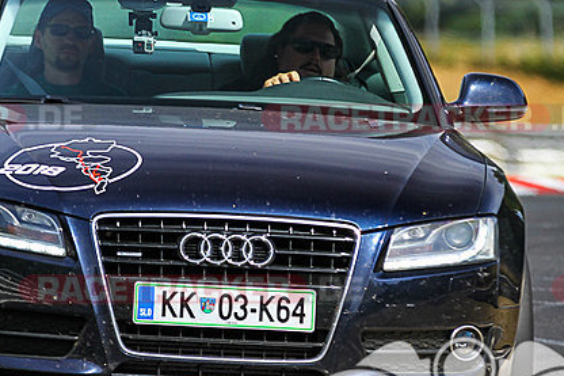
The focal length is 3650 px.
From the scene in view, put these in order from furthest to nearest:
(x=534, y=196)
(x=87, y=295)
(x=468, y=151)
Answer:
(x=534, y=196) > (x=468, y=151) > (x=87, y=295)

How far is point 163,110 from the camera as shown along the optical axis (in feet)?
41.4

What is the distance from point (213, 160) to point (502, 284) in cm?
96

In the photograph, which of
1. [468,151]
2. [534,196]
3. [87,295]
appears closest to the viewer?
[87,295]

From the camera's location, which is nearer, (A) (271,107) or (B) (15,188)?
(B) (15,188)

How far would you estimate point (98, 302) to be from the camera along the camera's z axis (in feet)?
34.7

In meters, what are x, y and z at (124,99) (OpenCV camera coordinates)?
(-0.56, -0.31, 12.90)

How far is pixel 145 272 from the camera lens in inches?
418

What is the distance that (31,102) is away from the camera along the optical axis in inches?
502

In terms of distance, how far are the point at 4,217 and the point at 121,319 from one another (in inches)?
18.7

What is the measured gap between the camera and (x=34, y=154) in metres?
11.3

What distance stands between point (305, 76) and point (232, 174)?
9.10ft

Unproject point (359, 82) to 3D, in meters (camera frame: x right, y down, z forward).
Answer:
(0.30, -0.40, 13.90)

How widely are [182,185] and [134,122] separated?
134 cm

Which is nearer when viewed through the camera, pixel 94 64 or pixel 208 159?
pixel 208 159

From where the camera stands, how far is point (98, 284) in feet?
34.7

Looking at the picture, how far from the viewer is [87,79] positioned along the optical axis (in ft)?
43.1

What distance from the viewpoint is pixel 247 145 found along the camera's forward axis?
1165 cm

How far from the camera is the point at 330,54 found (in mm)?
14012

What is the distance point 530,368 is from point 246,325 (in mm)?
1209

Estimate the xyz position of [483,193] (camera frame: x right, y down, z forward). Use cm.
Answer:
(63, 2, 1143)

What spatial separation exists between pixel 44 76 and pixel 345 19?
1.63 metres
